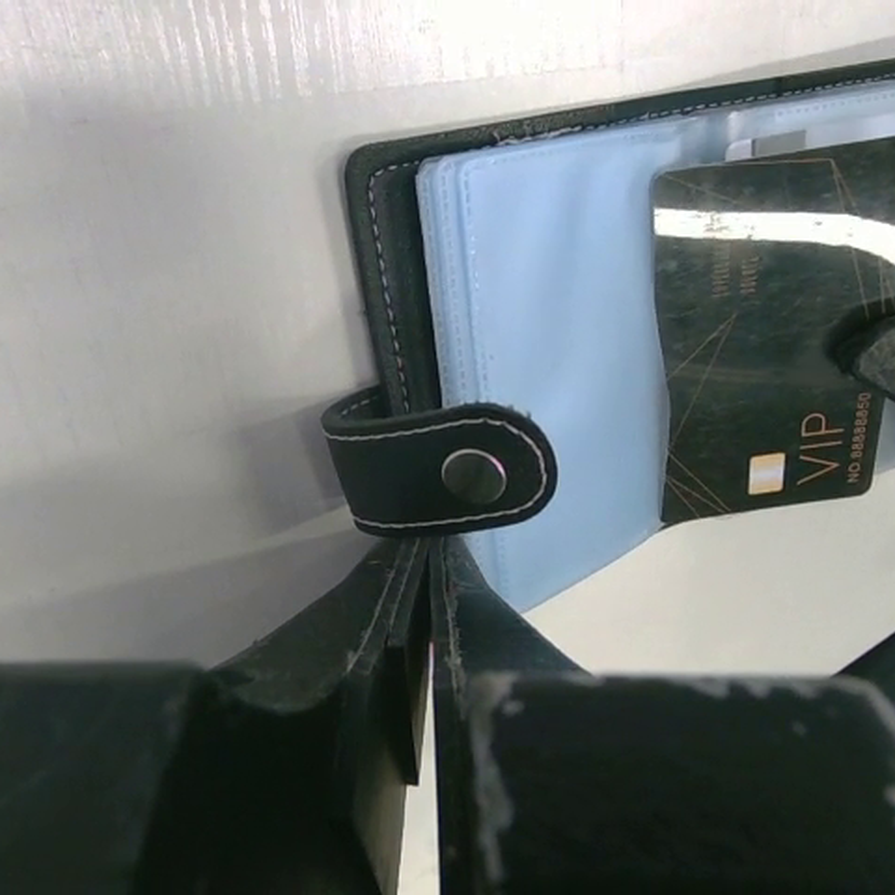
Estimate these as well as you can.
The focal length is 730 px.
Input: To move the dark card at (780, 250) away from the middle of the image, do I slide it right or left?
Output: right
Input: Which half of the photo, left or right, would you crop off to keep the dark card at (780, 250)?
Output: left
